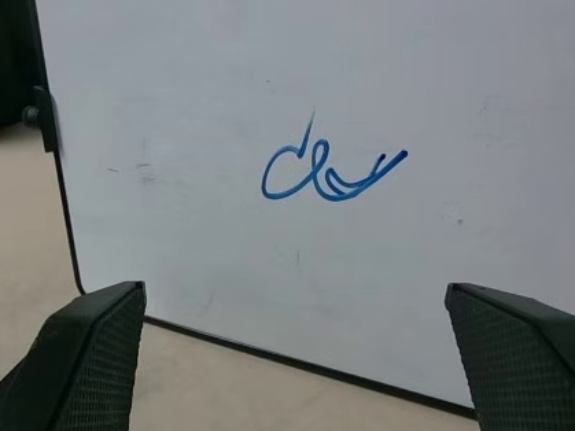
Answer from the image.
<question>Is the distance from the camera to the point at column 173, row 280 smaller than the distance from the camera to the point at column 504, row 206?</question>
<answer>nope</answer>
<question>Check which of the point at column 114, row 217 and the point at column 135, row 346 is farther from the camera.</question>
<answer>the point at column 114, row 217</answer>
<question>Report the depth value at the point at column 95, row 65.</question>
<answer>0.246 m</answer>
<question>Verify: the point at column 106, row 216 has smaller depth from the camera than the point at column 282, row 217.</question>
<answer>nope</answer>
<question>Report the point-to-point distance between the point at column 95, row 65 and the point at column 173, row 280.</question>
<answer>0.109 m</answer>
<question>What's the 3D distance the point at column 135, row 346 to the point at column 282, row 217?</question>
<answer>0.135 m</answer>
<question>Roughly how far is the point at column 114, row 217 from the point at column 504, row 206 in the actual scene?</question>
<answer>0.182 m</answer>
